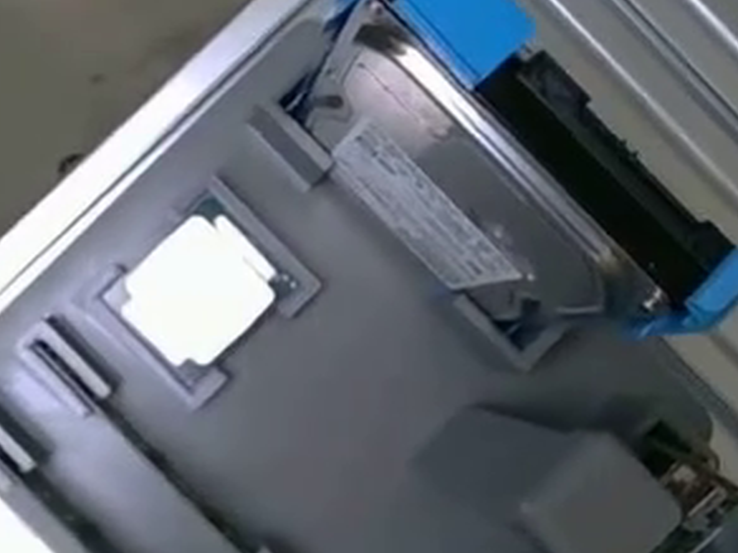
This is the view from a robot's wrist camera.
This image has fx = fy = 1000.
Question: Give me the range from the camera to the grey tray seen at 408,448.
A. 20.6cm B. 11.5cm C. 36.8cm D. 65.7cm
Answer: C. 36.8cm

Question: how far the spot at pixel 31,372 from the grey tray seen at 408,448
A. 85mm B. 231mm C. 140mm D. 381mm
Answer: C. 140mm

